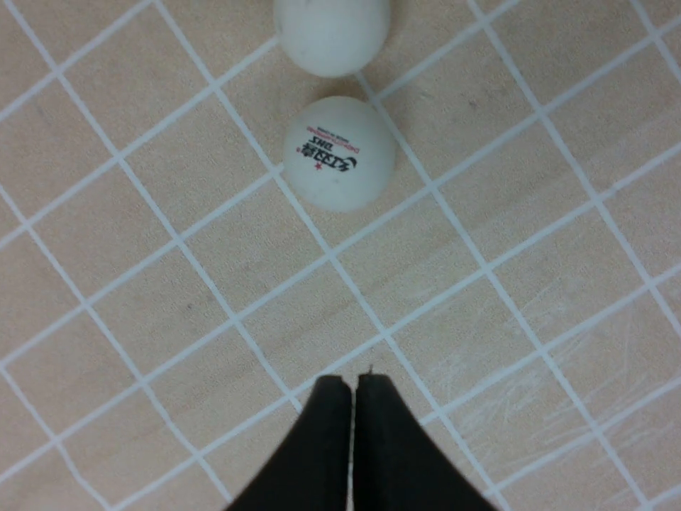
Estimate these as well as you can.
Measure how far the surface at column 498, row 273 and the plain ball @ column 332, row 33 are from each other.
Close to 0.110m.
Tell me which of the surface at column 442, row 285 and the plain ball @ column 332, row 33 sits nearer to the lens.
The plain ball @ column 332, row 33, by the look of it.
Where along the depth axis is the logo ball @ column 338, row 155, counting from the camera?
Somewhere near 0.206m.
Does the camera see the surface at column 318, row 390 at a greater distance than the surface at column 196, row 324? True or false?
False
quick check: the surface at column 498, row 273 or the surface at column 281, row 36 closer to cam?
The surface at column 281, row 36 is closer.
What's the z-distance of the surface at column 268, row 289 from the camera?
About 0.254m.
